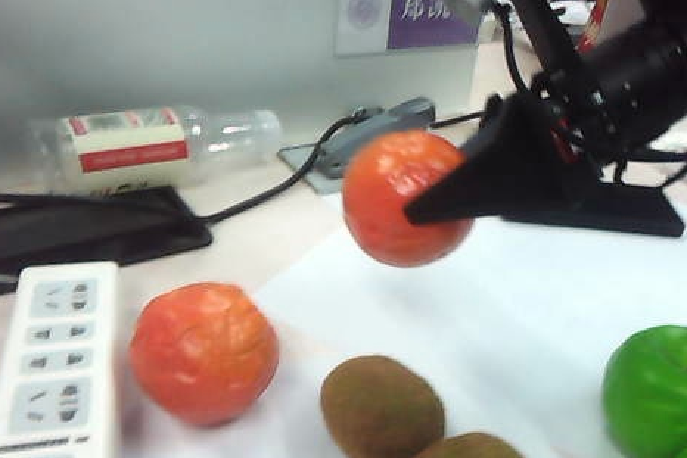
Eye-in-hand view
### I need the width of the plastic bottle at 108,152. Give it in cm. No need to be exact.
6 cm.

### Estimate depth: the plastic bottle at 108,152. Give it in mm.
509 mm.

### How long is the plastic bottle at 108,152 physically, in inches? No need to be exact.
8 in.

